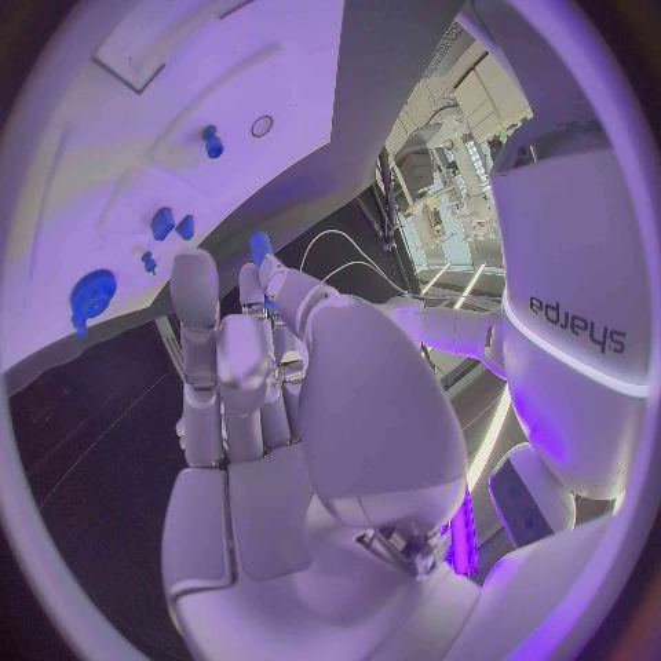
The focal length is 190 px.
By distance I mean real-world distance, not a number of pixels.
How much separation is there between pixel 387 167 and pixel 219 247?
55.8cm

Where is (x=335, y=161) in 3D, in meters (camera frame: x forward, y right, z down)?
(0.283, 0.021, -0.243)

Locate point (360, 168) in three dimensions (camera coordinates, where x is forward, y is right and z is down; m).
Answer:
(0.374, 0.087, -0.307)

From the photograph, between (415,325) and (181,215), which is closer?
(181,215)

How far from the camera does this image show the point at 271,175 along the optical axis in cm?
21.6

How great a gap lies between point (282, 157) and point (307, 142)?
0.119 ft

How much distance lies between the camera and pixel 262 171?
0.636 ft

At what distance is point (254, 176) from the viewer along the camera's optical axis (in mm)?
194

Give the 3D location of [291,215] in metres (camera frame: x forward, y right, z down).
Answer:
(0.414, -0.079, -0.222)

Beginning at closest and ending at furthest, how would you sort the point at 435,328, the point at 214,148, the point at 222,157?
the point at 214,148 < the point at 222,157 < the point at 435,328

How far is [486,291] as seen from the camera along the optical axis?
111.09 inches

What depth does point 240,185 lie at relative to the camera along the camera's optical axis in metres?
0.190

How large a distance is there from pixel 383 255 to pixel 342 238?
0.540 ft

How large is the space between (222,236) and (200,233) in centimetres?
6.3

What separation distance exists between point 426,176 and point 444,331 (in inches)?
68.12

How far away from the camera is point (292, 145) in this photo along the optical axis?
7.15 inches

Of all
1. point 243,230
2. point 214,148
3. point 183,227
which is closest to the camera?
point 214,148

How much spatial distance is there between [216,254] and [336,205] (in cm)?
40.5

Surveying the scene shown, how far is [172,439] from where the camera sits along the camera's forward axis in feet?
1.962

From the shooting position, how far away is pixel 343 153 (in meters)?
0.268

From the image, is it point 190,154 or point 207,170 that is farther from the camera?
point 207,170

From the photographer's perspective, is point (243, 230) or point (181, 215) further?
point (243, 230)

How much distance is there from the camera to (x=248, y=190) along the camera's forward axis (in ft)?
0.701
